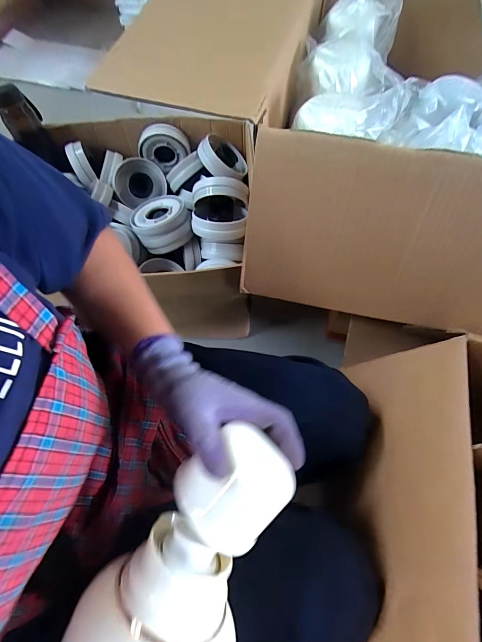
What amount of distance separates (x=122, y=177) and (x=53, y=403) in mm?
674

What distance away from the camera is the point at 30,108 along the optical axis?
2.418 ft

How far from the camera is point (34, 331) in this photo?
0.228 metres

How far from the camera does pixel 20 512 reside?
0.697 feet

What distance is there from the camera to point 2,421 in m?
0.204

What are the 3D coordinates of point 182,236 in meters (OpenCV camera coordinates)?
(-0.123, -0.178, 0.698)

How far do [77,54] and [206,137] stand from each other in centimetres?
76.0

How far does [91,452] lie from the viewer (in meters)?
0.273

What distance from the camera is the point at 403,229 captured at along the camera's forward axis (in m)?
0.379

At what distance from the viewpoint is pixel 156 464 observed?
417mm

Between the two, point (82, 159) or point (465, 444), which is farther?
point (82, 159)

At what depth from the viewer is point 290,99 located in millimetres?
529

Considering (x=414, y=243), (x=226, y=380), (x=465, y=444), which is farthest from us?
(x=414, y=243)

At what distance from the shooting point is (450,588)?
30.0 centimetres

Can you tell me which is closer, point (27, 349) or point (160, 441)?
point (27, 349)

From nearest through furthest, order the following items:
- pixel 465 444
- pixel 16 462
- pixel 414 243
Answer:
pixel 16 462 < pixel 465 444 < pixel 414 243

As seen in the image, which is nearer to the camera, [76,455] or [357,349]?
[76,455]

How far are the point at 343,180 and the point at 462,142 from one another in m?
0.126

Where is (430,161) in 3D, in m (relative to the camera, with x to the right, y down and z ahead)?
(0.190, -0.160, 0.333)

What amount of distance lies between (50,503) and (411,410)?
381 millimetres

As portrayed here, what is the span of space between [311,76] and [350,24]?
118 mm

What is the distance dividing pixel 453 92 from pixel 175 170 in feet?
1.713

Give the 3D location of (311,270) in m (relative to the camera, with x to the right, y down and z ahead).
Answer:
(0.094, -0.067, 0.442)
